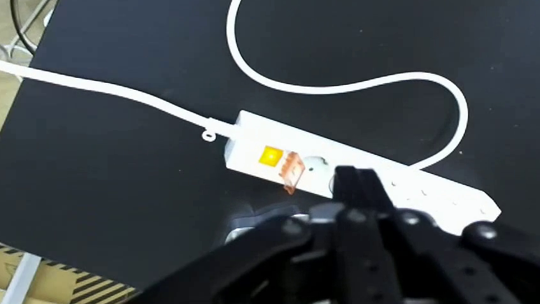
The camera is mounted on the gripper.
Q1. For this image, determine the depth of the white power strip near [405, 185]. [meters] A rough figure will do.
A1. Roughly 0.51 m from the viewpoint.

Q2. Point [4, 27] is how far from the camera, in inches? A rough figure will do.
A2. Roughly 45 in from the viewpoint.

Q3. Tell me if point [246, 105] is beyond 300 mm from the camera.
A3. yes

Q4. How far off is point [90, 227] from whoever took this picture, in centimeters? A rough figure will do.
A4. The camera is 53 cm from point [90, 227].

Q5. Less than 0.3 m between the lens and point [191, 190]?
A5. no

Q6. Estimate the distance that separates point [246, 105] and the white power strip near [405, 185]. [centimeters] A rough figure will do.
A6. Straight line: 19 cm.

